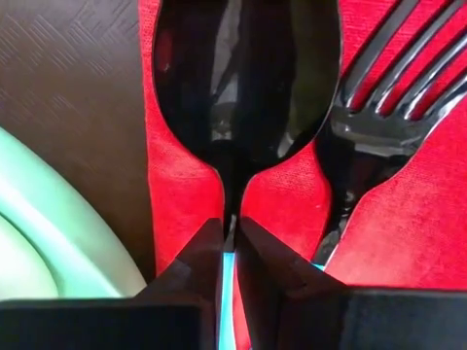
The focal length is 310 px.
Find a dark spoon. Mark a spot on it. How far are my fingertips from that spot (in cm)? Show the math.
Where the fingertips would meet: pixel (224, 228), depth ≈ 10.9 cm
Dark spoon: pixel (245, 57), depth ≈ 8.2 cm
Ahead = object depth - fingertip depth = 8.2 - 10.9 = -2.7 cm
Right of the fingertips ≈ 0.3 cm
Down from the fingertips ≈ -4.9 cm
Distance = √(ahead² + right² + down²) = √((-2.7)² + 0.3² + (-4.9)²) = 5.6 cm
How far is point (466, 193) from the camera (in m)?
0.094
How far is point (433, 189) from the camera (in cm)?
9.5
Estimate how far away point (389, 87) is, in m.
0.082
